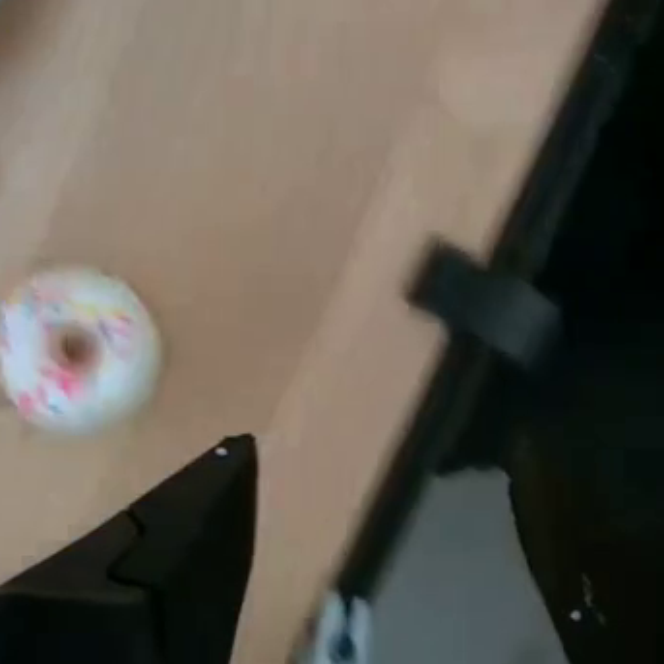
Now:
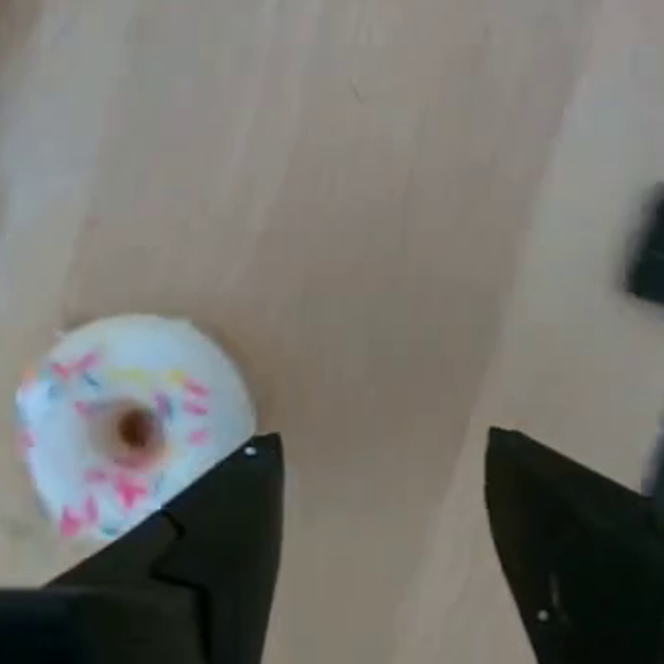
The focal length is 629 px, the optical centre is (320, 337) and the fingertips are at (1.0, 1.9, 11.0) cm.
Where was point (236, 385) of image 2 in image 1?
[151, 325]
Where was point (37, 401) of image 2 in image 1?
[17, 316]
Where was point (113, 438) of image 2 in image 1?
[62, 351]
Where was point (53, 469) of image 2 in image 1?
[18, 365]
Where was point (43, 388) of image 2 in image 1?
[23, 308]
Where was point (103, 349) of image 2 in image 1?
[65, 288]
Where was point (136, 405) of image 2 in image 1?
[84, 329]
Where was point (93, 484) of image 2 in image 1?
[45, 378]
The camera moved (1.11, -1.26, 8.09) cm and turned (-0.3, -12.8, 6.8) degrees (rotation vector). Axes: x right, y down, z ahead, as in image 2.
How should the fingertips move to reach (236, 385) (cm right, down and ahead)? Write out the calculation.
In image 1: (151, 325)
Lens distortion: small
With the camera's turn undone = (151, 325) rotated by (0.3, 12.8, -6.8) degrees = (295, 333)
Shift in x = 295 - 236 = 59 px
Pixels from centre = 295 - 320 = -25 px
Depth = (focal length * move right - pixels from centre * move ahead) / shift = (629 * 1.11 - (-25) * 8.09) / 59 = (698.19 - (-202.25)) / 59 = 900.44 / 59 = 15.3 cm
Right of the camera = (x - centre x) * depth / focal length = (236 - 320) * 15.3 / 629 = -2.0 cm
Down from the camera = (y - centre y) * depth / focal length = (385 - 337) * 15.3 / 629 = 1.2 cm
Offset = (right, down, depth) - fingertips = (-2.0, 1.2, 15.3) - (1.0, 1.9, 11.0) = (-3.0, -0.7, 4.3) cm
Between the fingers? no
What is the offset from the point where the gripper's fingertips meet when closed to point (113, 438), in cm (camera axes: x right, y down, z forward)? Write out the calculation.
In image 1: (62, 351)
Lens distortion: small
With the camera's turn undone = (62, 351) rotated by (0.3, 12.8, -6.8) degrees = (217, 367)
Shift in x = 217 - 113 = 104 px
Pixels from centre = 217 - 320 = -103 px
Depth = (focal length * move right - pixels from centre * move ahead) / shift = (629 * 1.11 - (-103) * 8.09) / 104 = (698.19 - (-833.27)) / 104 = 1531.46 / 104 = 14.7 cm
Right of the camera = (x - centre x) * depth / focal length = (113 - 320) * 14.7 / 629 = -4.8 cm
Down from the camera = (y - centre y) * depth / focal length = (438 - 337) * 14.7 / 629 = 2.4 cm
Offset = (right, down, depth) - fingertips = (-4.8, 2.4, 14.7) - (1.0, 1.9, 11.0) = (-5.8, 0.5, 3.7) cm
Between the fingers? no
